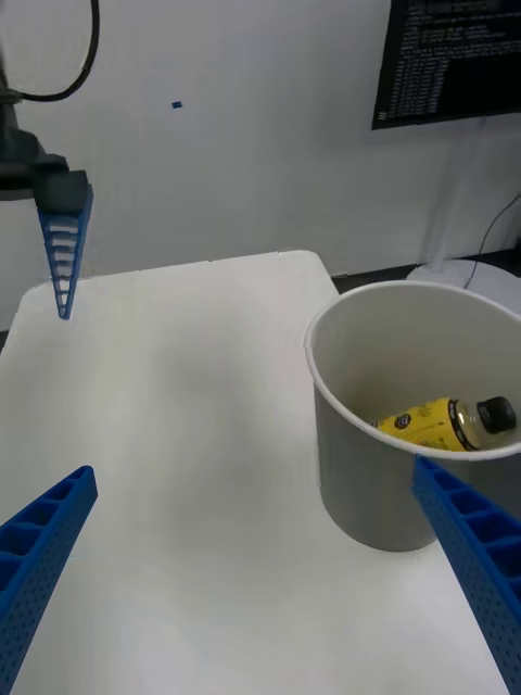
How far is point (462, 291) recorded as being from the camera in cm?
42.0

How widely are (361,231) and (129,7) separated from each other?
1.219 m

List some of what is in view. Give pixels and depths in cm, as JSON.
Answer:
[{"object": "bottle", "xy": [447, 422], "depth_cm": 39.8}]

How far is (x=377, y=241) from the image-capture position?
2.029 m

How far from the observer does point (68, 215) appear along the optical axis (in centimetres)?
29.6

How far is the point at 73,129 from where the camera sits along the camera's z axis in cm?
140.6

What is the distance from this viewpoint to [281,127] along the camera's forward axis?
155.8cm

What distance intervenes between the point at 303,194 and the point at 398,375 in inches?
56.57

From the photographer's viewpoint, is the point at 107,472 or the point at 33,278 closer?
the point at 107,472

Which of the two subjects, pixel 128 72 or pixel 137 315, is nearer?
pixel 137 315

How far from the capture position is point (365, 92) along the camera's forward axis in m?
1.539

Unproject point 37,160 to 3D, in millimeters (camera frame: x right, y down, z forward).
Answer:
(-148, -129, 286)

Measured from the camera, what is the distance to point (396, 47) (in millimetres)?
1159

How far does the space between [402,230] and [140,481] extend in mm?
1852

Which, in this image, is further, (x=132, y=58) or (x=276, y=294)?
(x=132, y=58)

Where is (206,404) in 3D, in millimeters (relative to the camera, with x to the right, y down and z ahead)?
(-72, 78, 628)

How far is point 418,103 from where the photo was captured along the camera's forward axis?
1.284 metres

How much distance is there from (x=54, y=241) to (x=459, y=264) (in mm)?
2217
